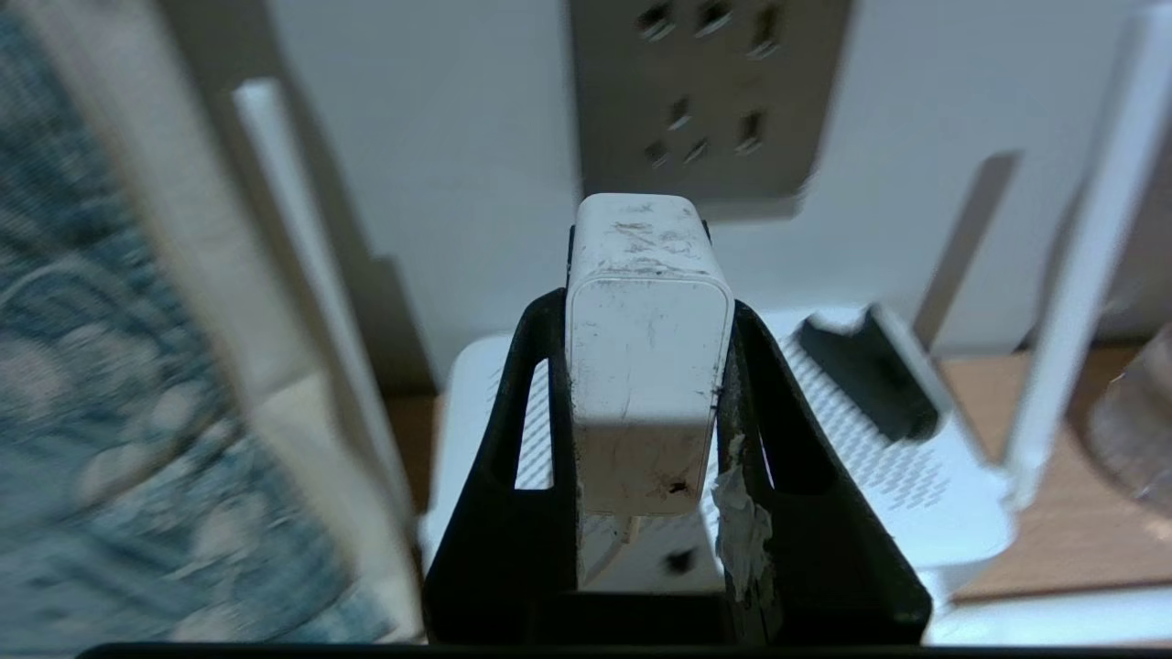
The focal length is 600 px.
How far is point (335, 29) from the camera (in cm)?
19.2
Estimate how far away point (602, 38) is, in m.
0.19
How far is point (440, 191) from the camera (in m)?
0.23
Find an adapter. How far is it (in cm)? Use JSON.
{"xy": [649, 338], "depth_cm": 10.8}
